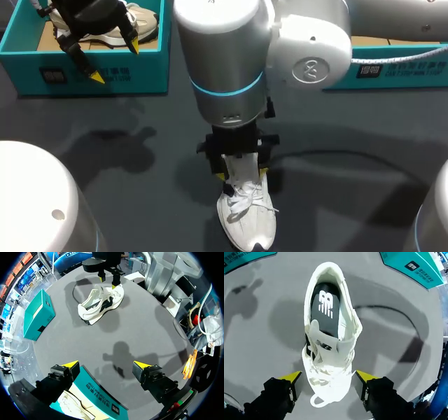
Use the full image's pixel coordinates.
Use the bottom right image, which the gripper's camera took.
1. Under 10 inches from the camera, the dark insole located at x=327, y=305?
yes
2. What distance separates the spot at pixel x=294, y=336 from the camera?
9.1 inches
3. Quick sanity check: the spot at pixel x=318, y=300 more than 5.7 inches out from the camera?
yes
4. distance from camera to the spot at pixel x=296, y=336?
9.1 inches
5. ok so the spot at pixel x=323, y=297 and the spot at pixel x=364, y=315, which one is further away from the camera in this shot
the spot at pixel x=364, y=315
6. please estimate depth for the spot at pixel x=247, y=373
7.8 inches
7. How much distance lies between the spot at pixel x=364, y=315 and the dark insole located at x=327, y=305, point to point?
4.6 inches
